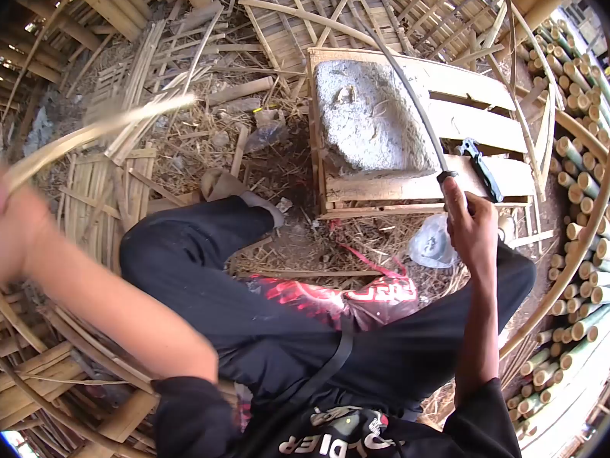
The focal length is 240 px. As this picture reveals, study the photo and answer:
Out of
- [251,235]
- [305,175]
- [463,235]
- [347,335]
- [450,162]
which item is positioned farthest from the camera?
[305,175]

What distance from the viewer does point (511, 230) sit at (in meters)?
0.68

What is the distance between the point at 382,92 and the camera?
0.31 m

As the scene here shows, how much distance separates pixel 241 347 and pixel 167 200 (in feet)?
1.90

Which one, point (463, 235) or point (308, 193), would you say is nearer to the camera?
point (463, 235)

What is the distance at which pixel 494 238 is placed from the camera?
23.8cm

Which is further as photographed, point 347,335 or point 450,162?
point 450,162

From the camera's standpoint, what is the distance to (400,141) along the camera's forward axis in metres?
0.31

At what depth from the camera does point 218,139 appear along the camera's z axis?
720 mm

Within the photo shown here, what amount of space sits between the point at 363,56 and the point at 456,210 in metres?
0.39

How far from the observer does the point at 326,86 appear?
1.008 ft

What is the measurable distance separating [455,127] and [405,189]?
20.7 cm

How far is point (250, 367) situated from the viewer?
31.0cm

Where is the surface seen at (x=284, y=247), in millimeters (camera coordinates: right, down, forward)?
(-64, 58, 749)

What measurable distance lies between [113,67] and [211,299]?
4.217ft

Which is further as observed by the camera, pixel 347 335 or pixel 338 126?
pixel 347 335

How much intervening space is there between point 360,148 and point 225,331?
1.045 ft

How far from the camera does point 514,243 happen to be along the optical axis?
0.74m

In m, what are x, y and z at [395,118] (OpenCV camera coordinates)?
(0.137, -0.165, 0.310)

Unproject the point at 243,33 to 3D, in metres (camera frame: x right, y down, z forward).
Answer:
(-0.251, -0.812, 0.704)

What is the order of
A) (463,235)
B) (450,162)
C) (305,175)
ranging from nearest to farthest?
(463,235)
(450,162)
(305,175)

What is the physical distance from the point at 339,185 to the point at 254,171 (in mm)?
430

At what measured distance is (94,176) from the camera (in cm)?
62.4
